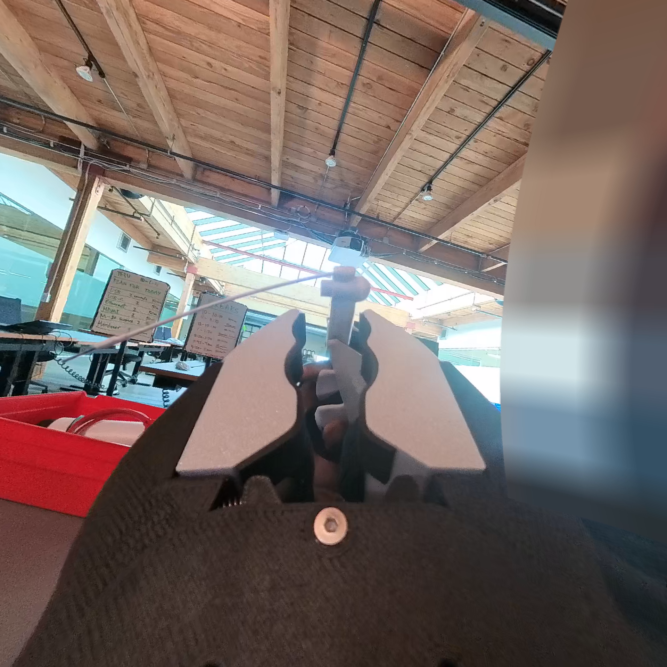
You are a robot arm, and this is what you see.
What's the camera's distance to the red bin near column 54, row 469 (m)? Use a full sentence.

The camera sees the red bin near column 54, row 469 at a depth of 0.358 metres.

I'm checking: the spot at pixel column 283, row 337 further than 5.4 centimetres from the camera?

yep

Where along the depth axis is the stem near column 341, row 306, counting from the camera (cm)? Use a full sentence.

The camera sees the stem near column 341, row 306 at a depth of 13.9 centimetres.

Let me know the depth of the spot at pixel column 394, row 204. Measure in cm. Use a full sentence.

The estimated depth of the spot at pixel column 394, row 204 from the camera is 407.2 centimetres.

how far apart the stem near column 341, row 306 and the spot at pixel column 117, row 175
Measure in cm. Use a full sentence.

Taking depth into account, the stem near column 341, row 306 and the spot at pixel column 117, row 175 are 538.1 centimetres apart.

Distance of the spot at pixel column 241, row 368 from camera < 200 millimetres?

yep

